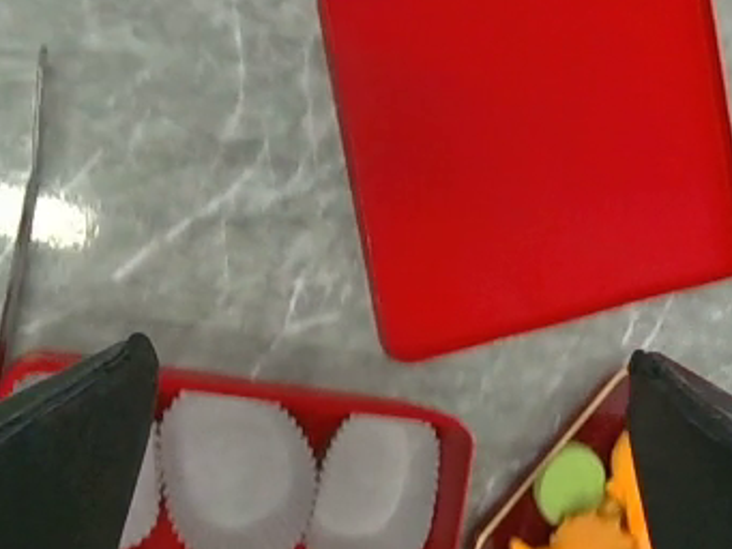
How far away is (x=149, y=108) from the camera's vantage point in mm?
395

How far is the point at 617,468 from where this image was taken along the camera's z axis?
0.46m

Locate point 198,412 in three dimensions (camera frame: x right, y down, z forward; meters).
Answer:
(-0.074, 0.061, 0.379)

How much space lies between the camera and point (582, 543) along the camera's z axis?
0.45m

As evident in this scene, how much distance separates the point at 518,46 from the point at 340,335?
18.8 cm

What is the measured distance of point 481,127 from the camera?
0.45 m

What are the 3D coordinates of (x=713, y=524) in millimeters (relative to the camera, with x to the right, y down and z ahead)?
(43, 31, 102)

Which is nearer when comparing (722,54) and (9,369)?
(9,369)

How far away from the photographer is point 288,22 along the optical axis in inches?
16.42

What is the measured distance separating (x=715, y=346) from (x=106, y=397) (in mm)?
458

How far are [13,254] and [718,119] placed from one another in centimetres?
40.3

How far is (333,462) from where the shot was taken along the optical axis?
15.57 inches

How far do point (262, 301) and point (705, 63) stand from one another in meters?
0.31

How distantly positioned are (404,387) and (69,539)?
0.33m

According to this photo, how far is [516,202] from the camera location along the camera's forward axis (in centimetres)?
45.8

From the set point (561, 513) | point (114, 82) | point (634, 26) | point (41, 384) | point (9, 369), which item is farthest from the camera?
point (634, 26)

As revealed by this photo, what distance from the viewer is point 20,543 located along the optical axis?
10.4 cm

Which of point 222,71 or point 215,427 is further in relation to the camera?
point 222,71

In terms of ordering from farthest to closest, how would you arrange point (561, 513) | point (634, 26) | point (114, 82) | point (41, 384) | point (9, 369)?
point (634, 26)
point (561, 513)
point (114, 82)
point (9, 369)
point (41, 384)

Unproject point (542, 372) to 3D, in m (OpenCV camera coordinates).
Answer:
(0.099, 0.055, 0.465)

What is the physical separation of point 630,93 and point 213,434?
0.997 ft

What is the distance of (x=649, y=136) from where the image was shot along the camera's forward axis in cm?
48.8

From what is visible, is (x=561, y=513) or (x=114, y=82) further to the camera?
(x=561, y=513)
